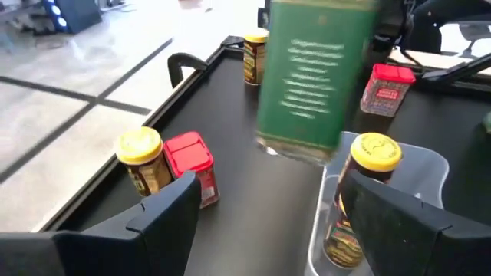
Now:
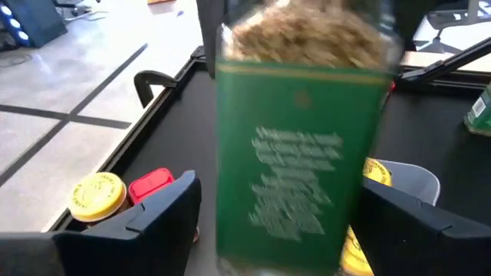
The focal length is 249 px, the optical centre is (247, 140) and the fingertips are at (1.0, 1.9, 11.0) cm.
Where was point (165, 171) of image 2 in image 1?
[195, 133]
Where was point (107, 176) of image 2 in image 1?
[148, 130]
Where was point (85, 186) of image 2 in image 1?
[129, 136]
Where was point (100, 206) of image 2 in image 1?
[142, 152]
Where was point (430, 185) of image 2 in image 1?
[439, 168]
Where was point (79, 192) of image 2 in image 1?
[124, 139]
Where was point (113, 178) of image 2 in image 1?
[153, 132]
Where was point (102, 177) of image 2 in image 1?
[143, 131]
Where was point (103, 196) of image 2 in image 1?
[145, 144]
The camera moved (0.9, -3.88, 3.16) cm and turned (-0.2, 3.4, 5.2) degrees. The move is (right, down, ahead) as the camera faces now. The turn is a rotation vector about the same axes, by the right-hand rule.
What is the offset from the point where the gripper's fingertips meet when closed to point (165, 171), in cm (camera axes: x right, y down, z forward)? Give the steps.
Match in image 1: (195, 133)
Lens distortion: small
With the camera's turn undone = (195, 133) rotated by (0.2, -3.4, -5.2) degrees = (179, 138)
Disparity in y = 138 - 171 = -33 px
Pixels from centre = 138 - 140 = -2 px
Depth = (focal length × move down - pixels from centre × move ahead) / disparity = (249 × (-3.88) - (-2) × 3.16) / (-33) = (-966.12 - (-6.32)) / (-33) = -959.8 / (-33) = 29.1 cm
Right of the camera = (x - centre x) × depth / focal length = (165 - 247) × 29.1 / 249 = -9.6 cm
Down from the camera = (y - centre y) × depth / focal length = (171 - 140) × 29.1 / 249 = 3.6 cm
Offset = (right, down, depth) - fingertips = (-9.6, 3.6, 29.1) - (1.0, 1.9, 11.0) = (-10.6, 1.7, 18.1) cm
Between the fingers? no
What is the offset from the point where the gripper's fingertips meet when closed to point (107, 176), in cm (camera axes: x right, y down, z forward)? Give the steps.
Match in image 1: (148, 130)
Lens distortion: small
With the camera's turn undone = (148, 130) rotated by (0.2, -3.4, -5.2) degrees = (130, 139)
Disparity in y = 139 - 176 = -37 px
Pixels from centre = 139 - 140 = -1 px
Depth = (focal length × move down - pixels from centre × move ahead) / disparity = (249 × (-3.88) - (-1) × 3.16) / (-37) = (-966.12 - (-3.16)) / (-37) = -962.96 / (-37) = 26.0 cm
Right of the camera ≈ -14.8 cm
Down from the camera ≈ 3.8 cm
Offset = (right, down, depth) - fingertips = (-14.8, 3.8, 26.0) - (1.0, 1.9, 11.0) = (-15.8, 1.9, 15.0) cm
Between the fingers? no
